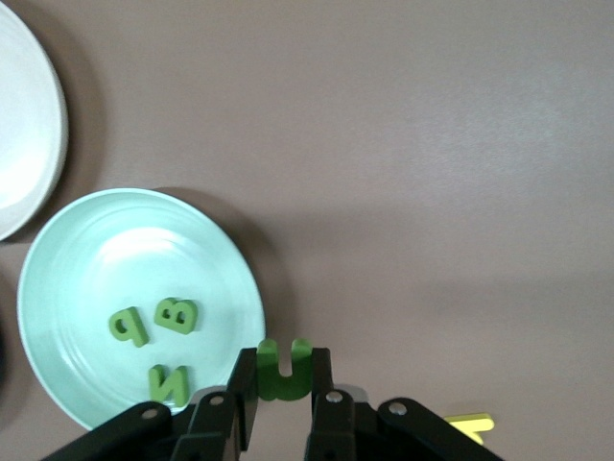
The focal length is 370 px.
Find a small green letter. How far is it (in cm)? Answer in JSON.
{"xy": [127, 327], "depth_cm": 29.5}
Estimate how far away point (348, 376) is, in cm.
27.8
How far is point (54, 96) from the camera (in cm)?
26.8
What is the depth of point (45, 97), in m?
0.283
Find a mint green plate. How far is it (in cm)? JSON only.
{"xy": [122, 249], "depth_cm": 28.8}
